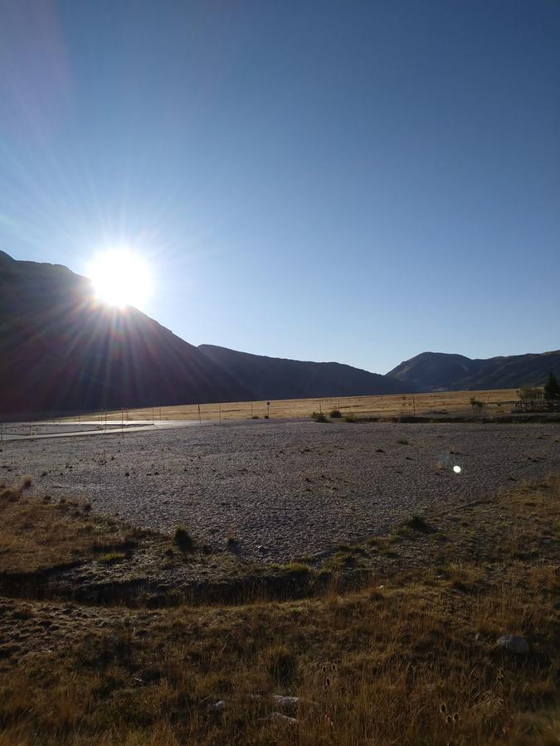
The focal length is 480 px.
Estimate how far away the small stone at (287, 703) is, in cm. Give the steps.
Endpoints: (273, 699), (301, 702)
Actual size: about 26.7 cm
Size in the image = sqrt((301 - 273)^2 + (702 - 699)^2) = 28 px
Depth = focal length * actual size / size in the image = 480 * 26.7 / 28 = 457.7 cm
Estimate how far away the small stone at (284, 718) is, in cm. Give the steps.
Endpoints: (271, 715), (298, 722)
Actual size: about 24.7 cm
Size in the image = sqrt((298 - 271)^2 + (722 - 715)^2) = 28 px
Depth = focal length * actual size / size in the image = 480 * 24.7 / 28 = 423.4 cm
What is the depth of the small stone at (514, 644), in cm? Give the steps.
Endpoints: (497, 639), (528, 649)
Actual size: about 37.3 cm
Size in the image = sqrt((528 - 497)^2 + (649 - 639)^2) = 33 px
Depth = focal length * actual size / size in the image = 480 * 37.3 / 33 = 542.5 cm
